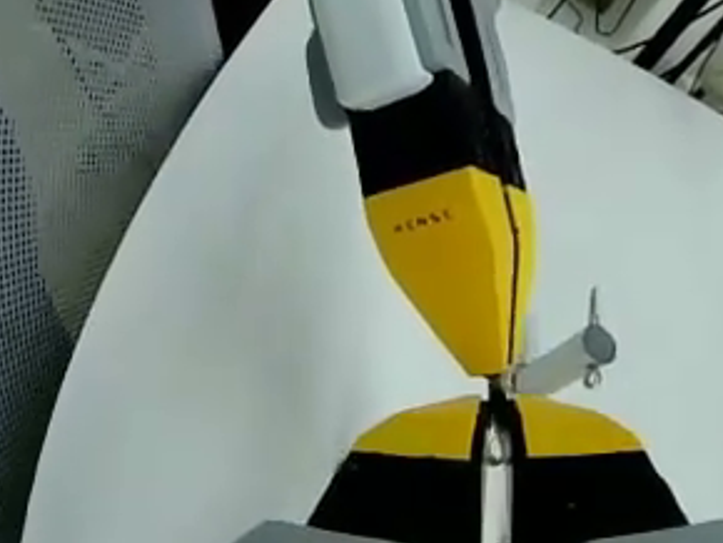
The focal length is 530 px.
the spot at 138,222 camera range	248 millimeters
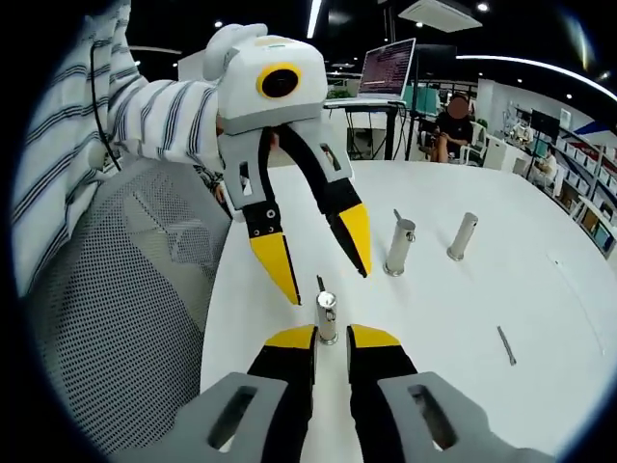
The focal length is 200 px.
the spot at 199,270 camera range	236 millimeters
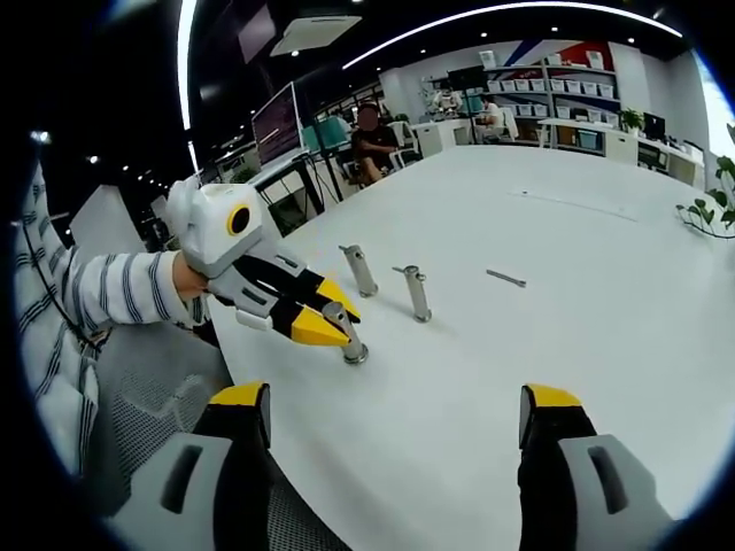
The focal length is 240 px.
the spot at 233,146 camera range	4011 millimeters
